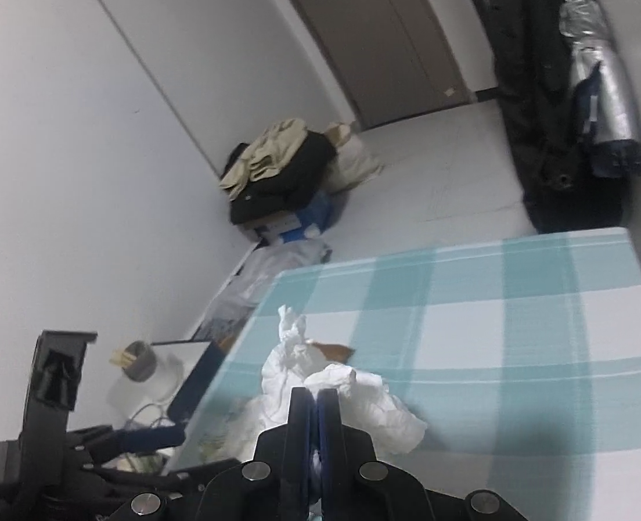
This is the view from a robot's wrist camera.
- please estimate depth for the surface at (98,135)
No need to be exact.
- approx. 39 inches
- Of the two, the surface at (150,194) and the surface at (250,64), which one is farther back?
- the surface at (250,64)
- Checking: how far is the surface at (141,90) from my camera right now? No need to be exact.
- approx. 45 inches
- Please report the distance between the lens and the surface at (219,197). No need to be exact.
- approx. 55 inches
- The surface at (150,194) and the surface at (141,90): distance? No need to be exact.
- approx. 17 inches
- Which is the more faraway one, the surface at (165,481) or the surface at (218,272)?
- the surface at (218,272)
